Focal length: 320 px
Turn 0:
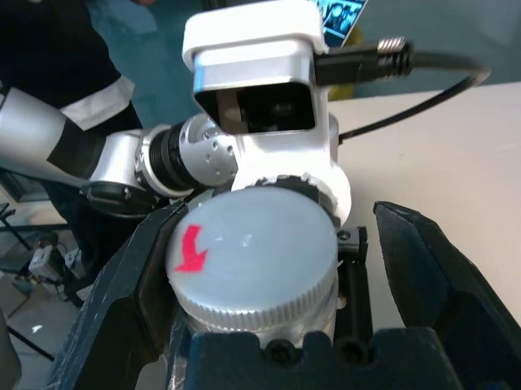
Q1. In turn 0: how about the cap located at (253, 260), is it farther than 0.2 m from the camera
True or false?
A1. false

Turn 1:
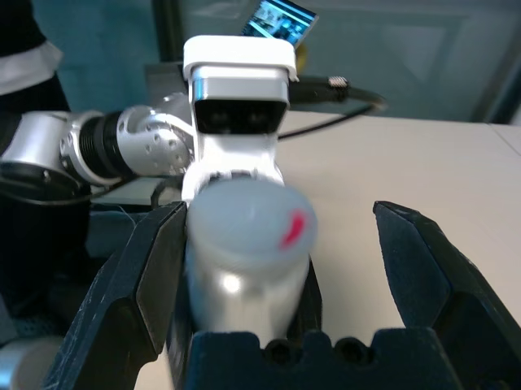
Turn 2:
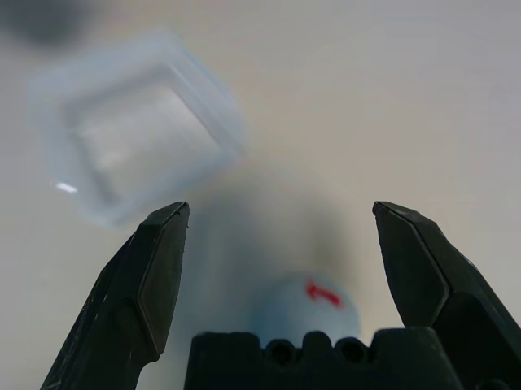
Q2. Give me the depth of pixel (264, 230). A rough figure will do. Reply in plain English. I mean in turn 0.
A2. It's about 0.10 m away.

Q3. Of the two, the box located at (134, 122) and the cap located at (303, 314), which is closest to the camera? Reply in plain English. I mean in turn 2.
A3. Pretty sure it's the cap.

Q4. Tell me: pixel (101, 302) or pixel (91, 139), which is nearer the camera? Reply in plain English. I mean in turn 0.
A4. It's pixel (101, 302).

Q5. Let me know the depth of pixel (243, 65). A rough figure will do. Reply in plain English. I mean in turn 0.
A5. It's roughly 0.13 m from the lens.

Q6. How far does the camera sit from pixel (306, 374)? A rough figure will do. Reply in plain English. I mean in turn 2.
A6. Roughly 0.06 m.

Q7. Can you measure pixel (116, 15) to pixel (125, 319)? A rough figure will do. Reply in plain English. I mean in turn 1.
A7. 1.45 m

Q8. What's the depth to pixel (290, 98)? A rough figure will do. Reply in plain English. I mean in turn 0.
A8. Approximately 0.14 m.

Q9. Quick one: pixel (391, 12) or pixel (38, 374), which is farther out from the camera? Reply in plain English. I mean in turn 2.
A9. The farther one is pixel (391, 12).

